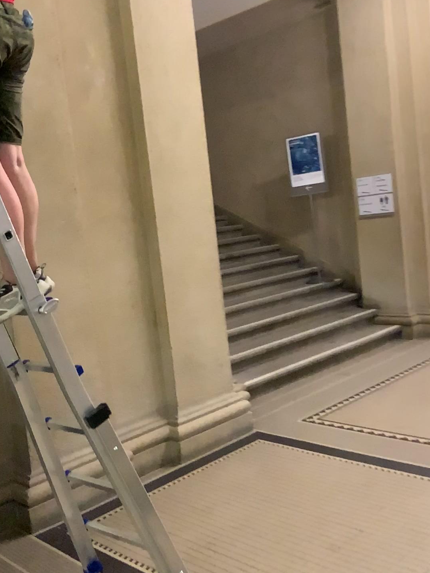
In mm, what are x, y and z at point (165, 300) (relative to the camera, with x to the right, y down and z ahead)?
(-330, 89, 4206)

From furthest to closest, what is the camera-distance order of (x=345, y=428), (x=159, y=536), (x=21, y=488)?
1. (x=345, y=428)
2. (x=21, y=488)
3. (x=159, y=536)

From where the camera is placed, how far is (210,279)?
14.6ft

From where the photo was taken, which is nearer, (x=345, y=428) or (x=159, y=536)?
(x=159, y=536)

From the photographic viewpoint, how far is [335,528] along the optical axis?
3.09m

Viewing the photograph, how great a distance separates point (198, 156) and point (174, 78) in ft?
1.77

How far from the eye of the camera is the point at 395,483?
11.5ft

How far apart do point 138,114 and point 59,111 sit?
22.5 inches

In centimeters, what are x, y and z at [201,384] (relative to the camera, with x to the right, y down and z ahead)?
(-10, 67, 442)

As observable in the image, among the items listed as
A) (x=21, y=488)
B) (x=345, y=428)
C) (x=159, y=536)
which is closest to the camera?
(x=159, y=536)

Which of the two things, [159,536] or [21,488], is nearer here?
[159,536]

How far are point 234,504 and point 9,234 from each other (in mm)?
2048

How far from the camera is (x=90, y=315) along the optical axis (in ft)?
12.4

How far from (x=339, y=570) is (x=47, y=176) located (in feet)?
8.16

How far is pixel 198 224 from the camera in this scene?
4.36 meters

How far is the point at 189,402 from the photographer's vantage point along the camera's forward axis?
4353 millimetres

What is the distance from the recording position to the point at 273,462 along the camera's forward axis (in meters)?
3.97

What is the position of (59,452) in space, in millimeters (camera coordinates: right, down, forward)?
(-795, 854, 3267)

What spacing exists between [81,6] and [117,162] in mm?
952

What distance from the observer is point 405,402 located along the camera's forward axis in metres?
4.77

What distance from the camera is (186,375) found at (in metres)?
4.34

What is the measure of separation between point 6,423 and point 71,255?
1.00 metres
